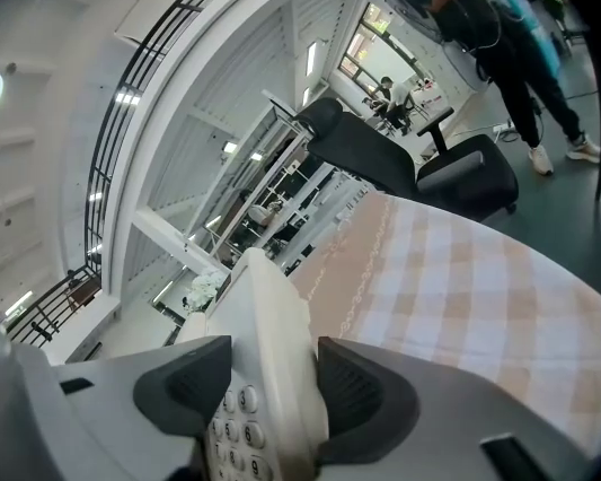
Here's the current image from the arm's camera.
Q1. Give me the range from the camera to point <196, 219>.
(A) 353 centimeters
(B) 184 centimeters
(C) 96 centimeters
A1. B

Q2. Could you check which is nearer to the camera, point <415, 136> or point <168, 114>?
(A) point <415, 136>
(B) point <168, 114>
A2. B

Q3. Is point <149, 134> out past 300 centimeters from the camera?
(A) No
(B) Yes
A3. A

